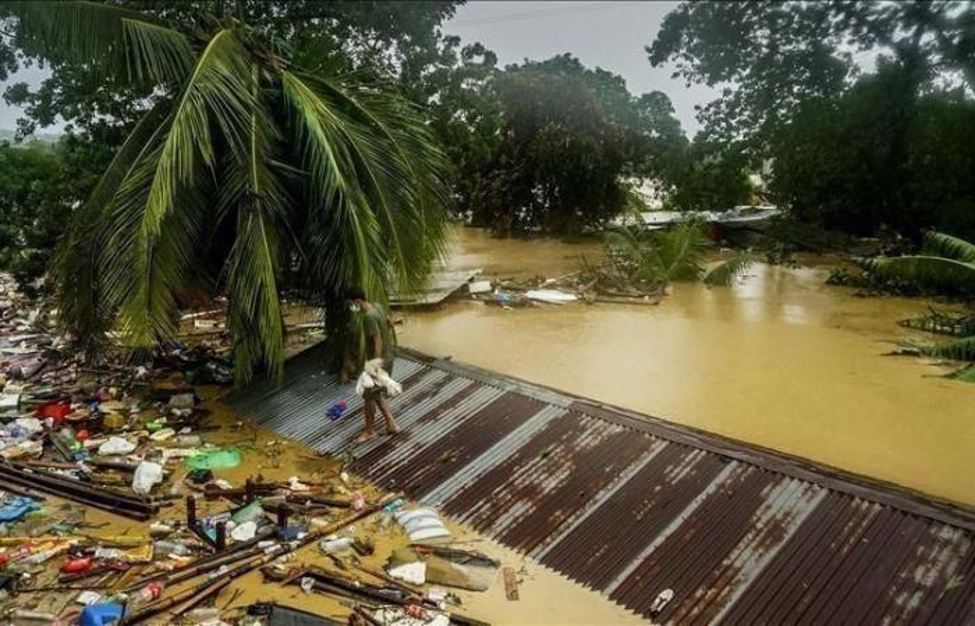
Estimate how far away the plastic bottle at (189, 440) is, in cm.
651.0
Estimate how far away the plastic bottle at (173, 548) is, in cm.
466.6
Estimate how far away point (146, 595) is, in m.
4.102
